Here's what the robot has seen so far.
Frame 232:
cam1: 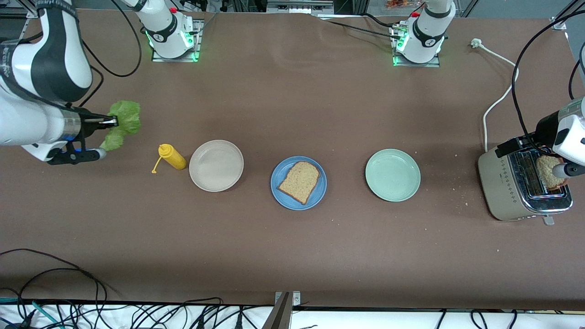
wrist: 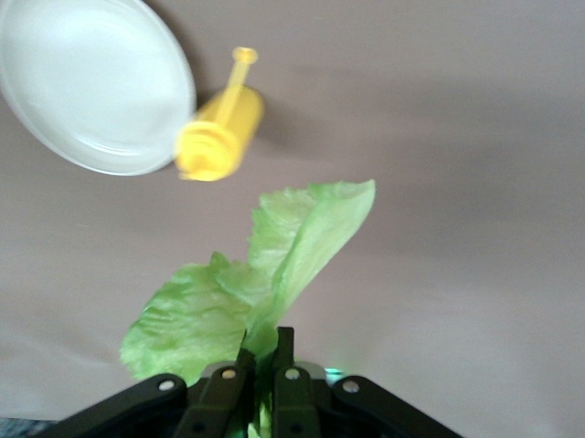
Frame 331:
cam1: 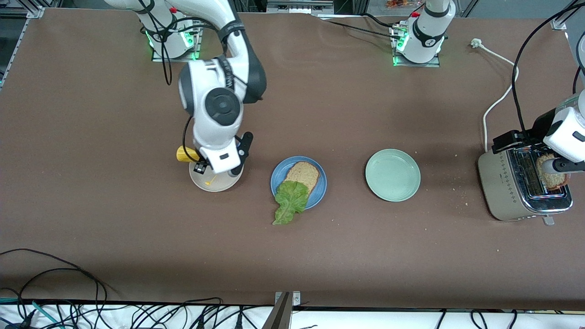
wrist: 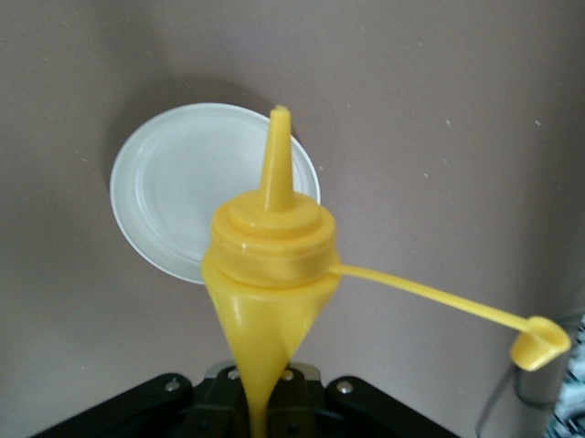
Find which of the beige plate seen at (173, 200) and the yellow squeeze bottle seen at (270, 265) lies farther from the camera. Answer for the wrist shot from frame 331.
the beige plate

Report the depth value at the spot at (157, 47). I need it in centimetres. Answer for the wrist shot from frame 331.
around 29.6 cm

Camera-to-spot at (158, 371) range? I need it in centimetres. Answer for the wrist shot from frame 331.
around 48.9 cm

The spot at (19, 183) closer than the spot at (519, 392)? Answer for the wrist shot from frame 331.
yes

